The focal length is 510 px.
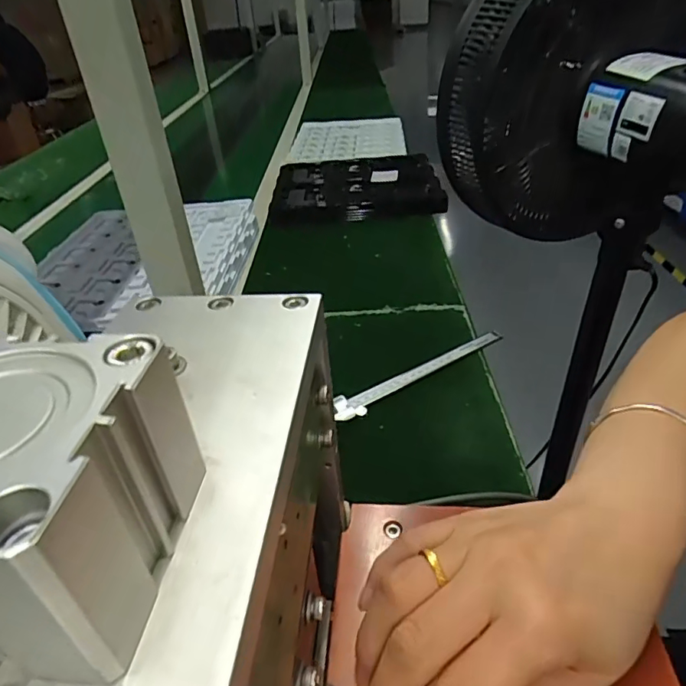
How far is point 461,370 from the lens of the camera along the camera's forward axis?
0.537 meters

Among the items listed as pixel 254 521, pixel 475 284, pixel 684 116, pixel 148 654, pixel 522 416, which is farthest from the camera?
pixel 522 416

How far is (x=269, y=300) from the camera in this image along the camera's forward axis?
0.655ft

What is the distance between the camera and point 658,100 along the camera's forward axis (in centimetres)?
46.0

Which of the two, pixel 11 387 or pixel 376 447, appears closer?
pixel 11 387

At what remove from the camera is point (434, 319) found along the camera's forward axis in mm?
637

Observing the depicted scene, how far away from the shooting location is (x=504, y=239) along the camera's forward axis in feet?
2.339

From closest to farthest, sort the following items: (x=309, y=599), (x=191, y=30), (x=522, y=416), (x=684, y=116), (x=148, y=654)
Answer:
(x=148, y=654), (x=309, y=599), (x=684, y=116), (x=522, y=416), (x=191, y=30)

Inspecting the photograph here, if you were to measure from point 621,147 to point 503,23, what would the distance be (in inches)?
6.71

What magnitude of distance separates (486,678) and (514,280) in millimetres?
660

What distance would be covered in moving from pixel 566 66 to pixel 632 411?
0.484 meters

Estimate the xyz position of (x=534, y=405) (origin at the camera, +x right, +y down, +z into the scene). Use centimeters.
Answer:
(33.0, 10.7, 87.7)

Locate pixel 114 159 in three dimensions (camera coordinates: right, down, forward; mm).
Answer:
(-196, -157, 437)

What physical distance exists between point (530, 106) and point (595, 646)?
62.1cm

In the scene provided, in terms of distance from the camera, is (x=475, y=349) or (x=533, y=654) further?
(x=475, y=349)

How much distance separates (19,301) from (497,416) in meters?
0.403

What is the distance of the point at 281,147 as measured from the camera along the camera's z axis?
1872mm

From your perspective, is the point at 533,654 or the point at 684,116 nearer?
the point at 533,654

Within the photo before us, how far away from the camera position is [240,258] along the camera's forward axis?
2.473 ft

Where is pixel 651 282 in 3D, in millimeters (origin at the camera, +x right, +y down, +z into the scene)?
(361, -71, 595)

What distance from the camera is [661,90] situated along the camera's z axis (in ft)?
1.511

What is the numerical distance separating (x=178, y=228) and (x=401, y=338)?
0.295 metres

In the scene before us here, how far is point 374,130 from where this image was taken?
135.0cm
